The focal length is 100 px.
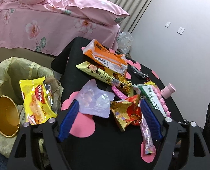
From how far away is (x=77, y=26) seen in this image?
399mm

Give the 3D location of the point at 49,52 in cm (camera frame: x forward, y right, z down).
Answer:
(48.4, -33.2, -18.5)

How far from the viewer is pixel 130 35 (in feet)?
5.61

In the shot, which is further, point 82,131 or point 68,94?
point 68,94

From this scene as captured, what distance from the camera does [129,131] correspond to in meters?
0.18

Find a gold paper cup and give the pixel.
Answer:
[5, 117]

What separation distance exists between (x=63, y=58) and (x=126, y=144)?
1.478 feet

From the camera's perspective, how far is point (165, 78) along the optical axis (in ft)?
3.08

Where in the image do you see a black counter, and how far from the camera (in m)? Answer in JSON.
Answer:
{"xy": [104, 147], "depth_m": 0.137}

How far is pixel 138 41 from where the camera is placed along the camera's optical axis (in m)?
1.70

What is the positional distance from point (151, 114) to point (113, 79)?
15.4 centimetres

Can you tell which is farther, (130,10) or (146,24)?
(130,10)

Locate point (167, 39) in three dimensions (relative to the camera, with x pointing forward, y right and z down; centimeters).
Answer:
(94.9, 80.5, -56.5)

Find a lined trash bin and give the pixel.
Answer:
[3, 76]

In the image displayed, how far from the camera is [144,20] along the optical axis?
1.58 meters

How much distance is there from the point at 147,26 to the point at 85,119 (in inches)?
75.16

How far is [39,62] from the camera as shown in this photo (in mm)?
522

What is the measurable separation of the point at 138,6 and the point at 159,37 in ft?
3.87

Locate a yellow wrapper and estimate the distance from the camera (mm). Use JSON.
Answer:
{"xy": [36, 100], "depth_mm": 144}

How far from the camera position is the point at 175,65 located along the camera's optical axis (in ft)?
2.69

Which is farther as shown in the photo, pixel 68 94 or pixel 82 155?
pixel 68 94
